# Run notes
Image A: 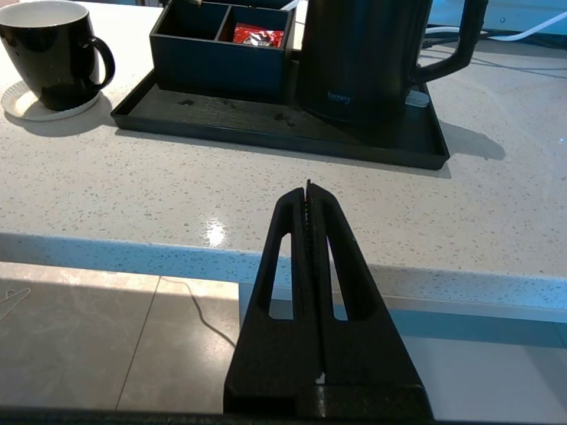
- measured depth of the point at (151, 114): 39.2 centimetres
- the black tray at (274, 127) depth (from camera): 39.9 centimetres
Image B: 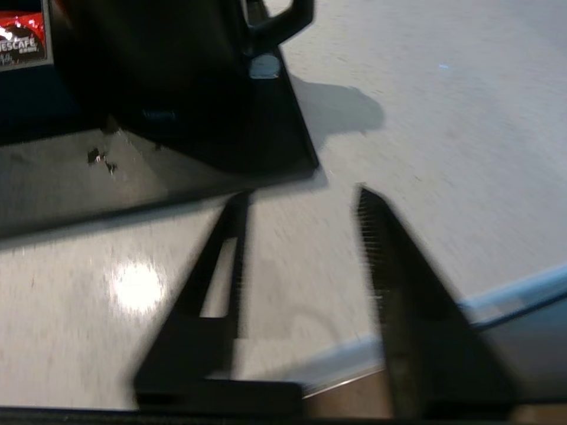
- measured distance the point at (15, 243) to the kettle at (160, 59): 16.6 centimetres
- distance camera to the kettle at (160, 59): 25.7 centimetres
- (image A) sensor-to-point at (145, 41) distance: 50.6 centimetres
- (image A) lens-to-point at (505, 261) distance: 29.8 centimetres
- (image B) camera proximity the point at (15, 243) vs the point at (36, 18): The point at (15, 243)
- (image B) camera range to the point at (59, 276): 25.5 centimetres
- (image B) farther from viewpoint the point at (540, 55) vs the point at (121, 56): The point at (540, 55)
